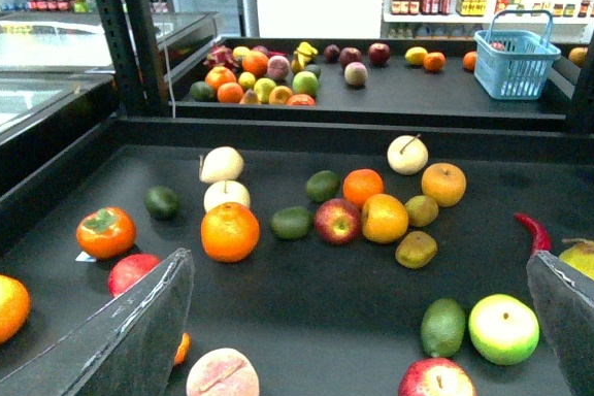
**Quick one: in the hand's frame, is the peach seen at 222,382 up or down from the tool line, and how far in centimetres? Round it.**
Down 34 centimeters.

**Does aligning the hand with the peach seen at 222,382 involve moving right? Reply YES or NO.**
NO.

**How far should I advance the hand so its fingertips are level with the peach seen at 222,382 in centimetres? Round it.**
19 centimeters.

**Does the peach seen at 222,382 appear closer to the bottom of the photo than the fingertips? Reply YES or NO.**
YES.

